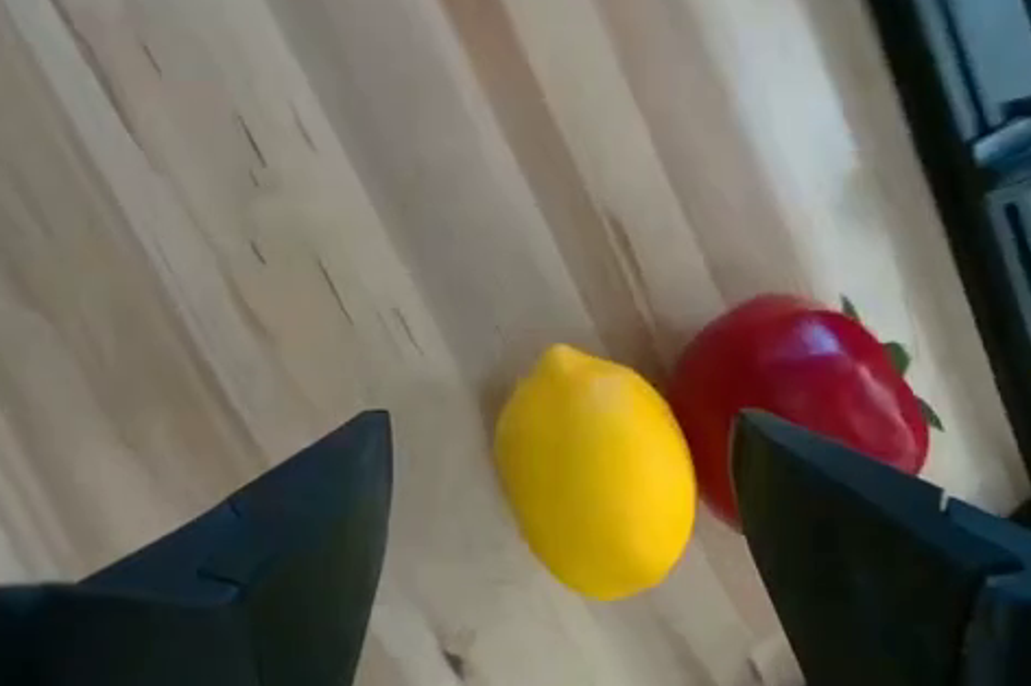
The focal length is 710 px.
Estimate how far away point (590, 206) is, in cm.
22.3
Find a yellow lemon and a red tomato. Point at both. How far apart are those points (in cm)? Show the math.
Yellow lemon: at (593, 459), depth ≈ 18.1 cm
Red tomato: at (783, 359), depth ≈ 19.3 cm
Difference in the image plane ≈ 5.9 cm
Depth difference = 19.3 − 18.1 = 1.2 cm
Straight-line distance = √(difference in the image plane² + depth difference²) = √(5.9² + 1.2²) = 6.0 cm
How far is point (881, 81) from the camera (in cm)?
25.5
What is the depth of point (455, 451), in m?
0.213
